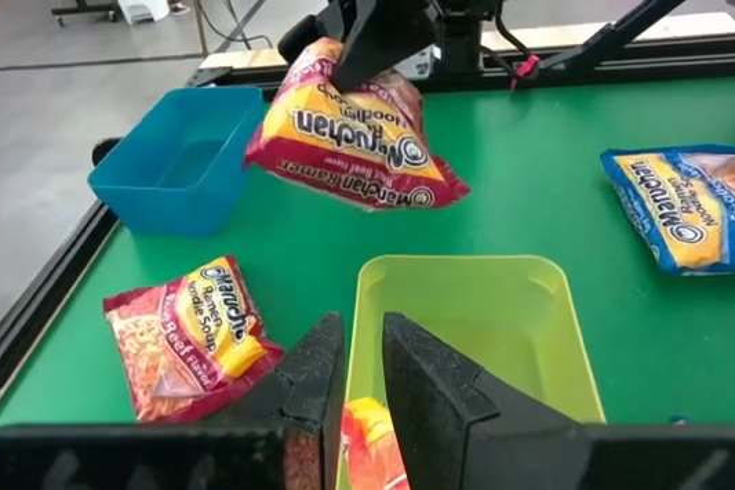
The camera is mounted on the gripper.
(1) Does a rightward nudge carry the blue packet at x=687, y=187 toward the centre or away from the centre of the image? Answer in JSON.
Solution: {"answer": "away from the centre"}
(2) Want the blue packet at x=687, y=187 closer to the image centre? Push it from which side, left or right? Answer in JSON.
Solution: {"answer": "right"}
